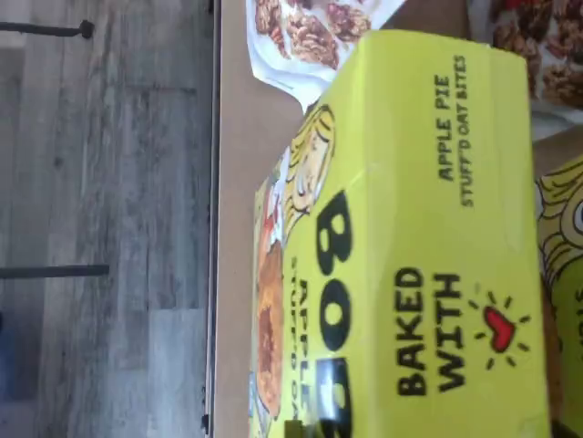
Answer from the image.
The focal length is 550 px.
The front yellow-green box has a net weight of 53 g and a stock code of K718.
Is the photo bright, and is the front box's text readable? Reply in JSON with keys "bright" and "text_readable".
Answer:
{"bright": true, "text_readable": true}
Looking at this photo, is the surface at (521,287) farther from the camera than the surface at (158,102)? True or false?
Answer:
false
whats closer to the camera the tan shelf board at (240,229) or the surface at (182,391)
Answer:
the tan shelf board at (240,229)
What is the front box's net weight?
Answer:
53 g
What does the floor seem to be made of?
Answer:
The floor seems to be made of grey wood or wood-look planks.
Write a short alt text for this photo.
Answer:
A yellow-green box of apple pie stuffed oat bites on a tan shelf above a grey plank floor.
